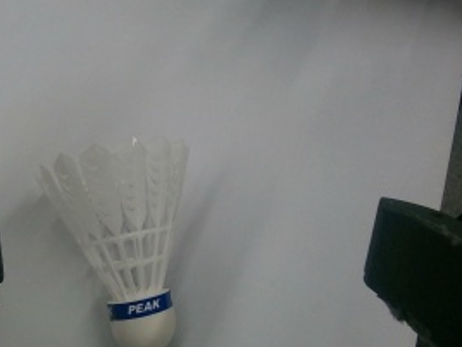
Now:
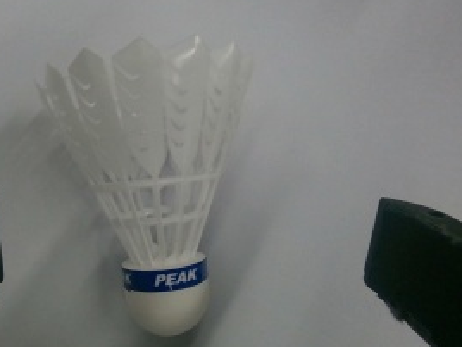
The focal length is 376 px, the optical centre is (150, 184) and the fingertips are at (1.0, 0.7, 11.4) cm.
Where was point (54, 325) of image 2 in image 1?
out of view
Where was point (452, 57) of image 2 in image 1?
[377, 111]
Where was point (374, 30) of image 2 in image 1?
[308, 98]
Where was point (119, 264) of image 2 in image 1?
[106, 303]
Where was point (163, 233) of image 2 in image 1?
[131, 274]
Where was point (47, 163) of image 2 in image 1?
[50, 231]
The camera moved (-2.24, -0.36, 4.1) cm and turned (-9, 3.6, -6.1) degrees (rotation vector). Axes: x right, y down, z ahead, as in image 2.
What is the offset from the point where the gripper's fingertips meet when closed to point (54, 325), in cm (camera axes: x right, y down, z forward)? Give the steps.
Match in image 1: out of view, so can't triangulate
Depth by eye ≈ 12.1 cm
Right of the camera = (x − centre x) × depth / focal length = (54 − 150) × 12.1 / 376 = -3.1 cm
Down from the camera = (y − centre y) × depth / focal length = (325 − 184) × 12.1 / 376 = 4.5 cm
Offset = (right, down, depth) − fingertips = (-3.1, 4.5, 12.1) − (1.0, 0.7, 11.4) = (-4.1, 3.8, 0.7) cm
Between the fingers? no
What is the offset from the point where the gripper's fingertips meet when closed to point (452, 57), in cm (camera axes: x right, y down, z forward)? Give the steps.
Match in image 1: (377, 111)
Lens distortion: small
Corrected for the turn = (377, 111) rotated by (9, -3.6, 6.1) degrees = (363, 75)
Shift in x = 363 − 452 = -89 px
Pixels from centre = 363 − 150 = 213 px
Depth = (focal length × move right − pixels from centre × move ahead) / shift = (376 × (-2.24) − 213 × 4.1) / (-89) = (-842.24 − 873.3) / (-89) = -1715.54 / (-89) = 19.3 cm
Right of the camera ≈ 15.7 cm
Down from the camera ≈ -6.6 cm
Offset = (right, down, depth) − fingertips = (15.7, -6.6, 19.3) − (1.0, 0.7, 11.4) = (14.7, -7.3, 7.9) cm
Between the fingers? no
